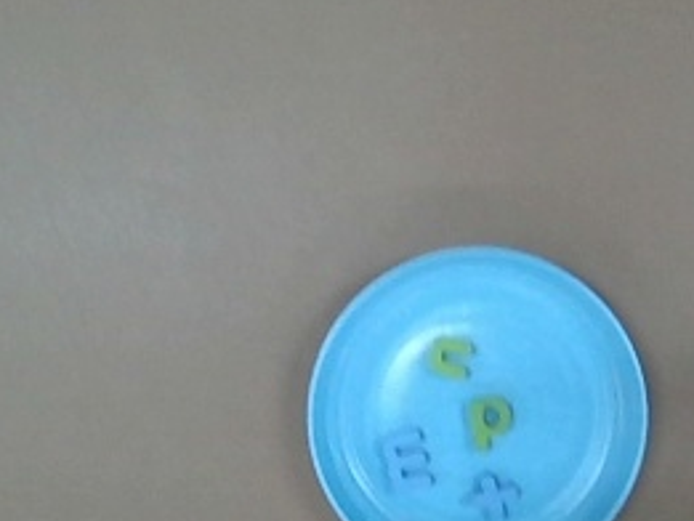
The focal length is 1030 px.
**Say whether the point at (x=339, y=94) is located less than 30 cm from the camera that shot this. (yes/no)**
No.

**Say whether the blue plate @ (x=551, y=338) is located less than 20 cm from the camera that shot this. (yes/no)**
No.

**Say whether the point at (x=22, y=6) is located less than 87 cm from the camera that shot this. (yes/no)**
Yes.

**Say whether the point at (x=482, y=264) is located less than 29 cm from the camera that shot this. (yes/no)**
No.

